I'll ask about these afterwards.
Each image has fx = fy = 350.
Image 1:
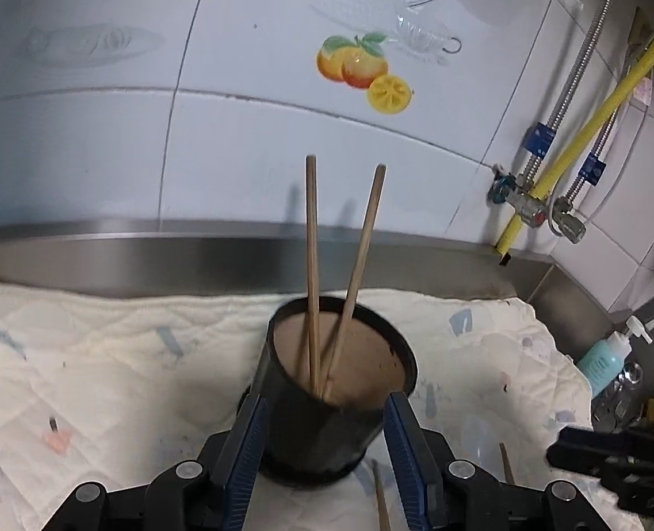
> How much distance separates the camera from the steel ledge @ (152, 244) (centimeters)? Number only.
25.5
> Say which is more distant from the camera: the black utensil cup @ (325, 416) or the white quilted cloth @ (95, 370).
white quilted cloth
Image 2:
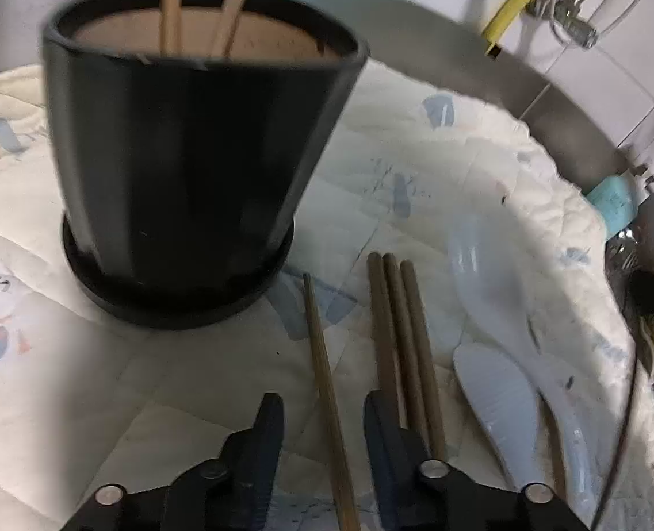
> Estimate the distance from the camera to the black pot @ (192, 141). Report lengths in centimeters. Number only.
7.3
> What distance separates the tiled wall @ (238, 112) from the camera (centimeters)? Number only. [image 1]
25.0
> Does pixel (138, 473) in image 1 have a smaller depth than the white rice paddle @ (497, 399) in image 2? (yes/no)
No
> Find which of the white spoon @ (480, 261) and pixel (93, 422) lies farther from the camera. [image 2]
white spoon @ (480, 261)
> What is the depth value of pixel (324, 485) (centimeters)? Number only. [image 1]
23.3
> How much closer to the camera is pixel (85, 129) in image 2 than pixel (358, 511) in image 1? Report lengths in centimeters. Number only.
16.0
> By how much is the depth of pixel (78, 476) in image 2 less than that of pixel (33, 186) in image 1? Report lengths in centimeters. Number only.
11.5
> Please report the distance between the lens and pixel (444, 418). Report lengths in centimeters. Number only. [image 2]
15.6
